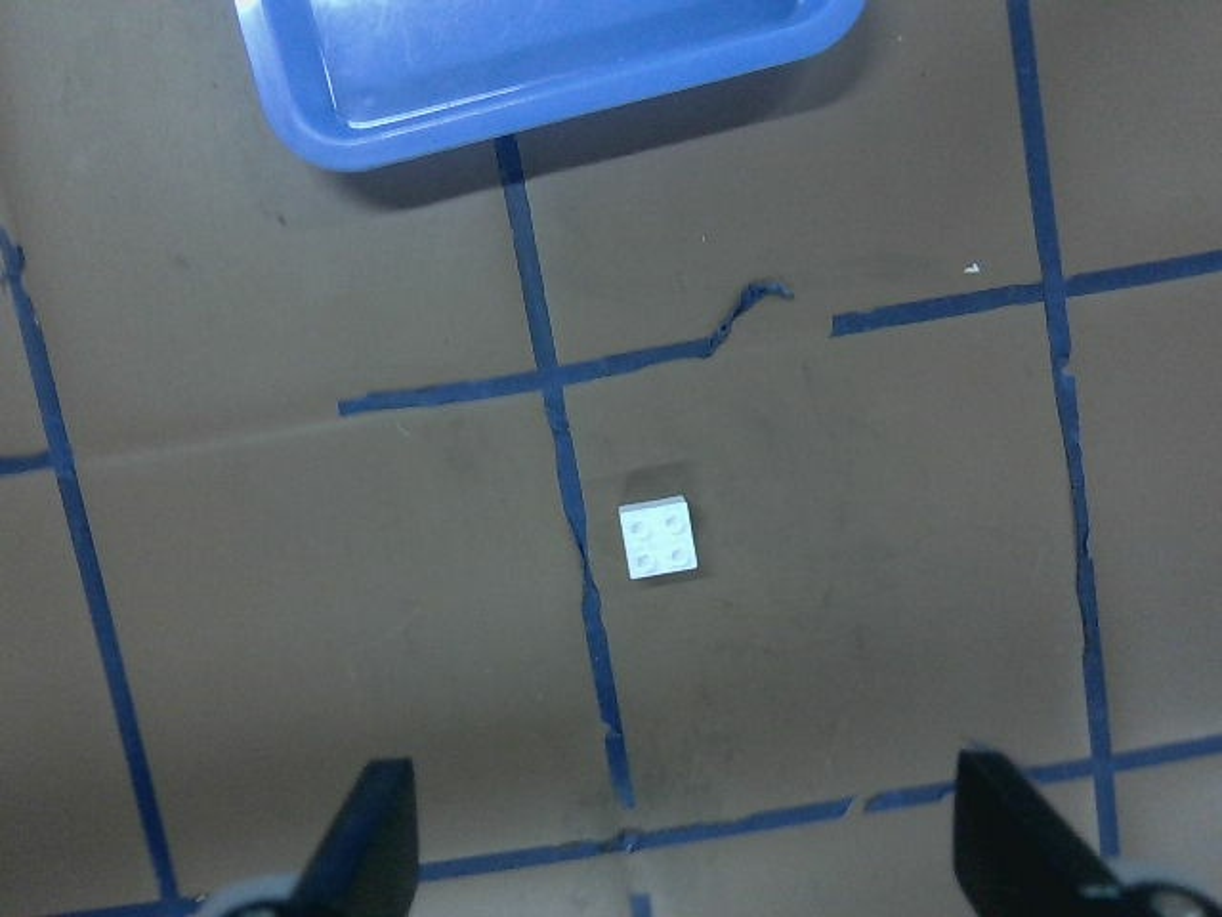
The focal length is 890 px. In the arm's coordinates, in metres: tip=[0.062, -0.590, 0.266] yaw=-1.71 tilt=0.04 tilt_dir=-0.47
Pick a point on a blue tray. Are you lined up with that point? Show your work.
Blue tray: pixel (367, 85)
Spot straight below the gripper: (638, 554)
Offset right in the picture ≈ -0.117 m
Offset up in the picture ≈ 0.215 m
Picture right, in the arm's axes = (cos(yaw), sin(yaw)) = (cos(-1.71), sin(-1.71)) = (-0.139, -0.990)
Picture up, in the arm's axes = (-sin(yaw), cos(yaw)) = (0.990, -0.139)
Move = offset right · picture right + offset up · picture up = -0.117 · (-0.139, -0.990) + 0.215 · (0.990, -0.139) = (0.229, 0.086) m
New position = tip + move = (0.062, -0.590) + (0.229, 0.086) = (0.291, -0.504) m
Length of the move = √(0.229² + 0.086²) = 0.245 m
Lined up (within 0.02 m)? 0.245 ≥ 0.02, so no
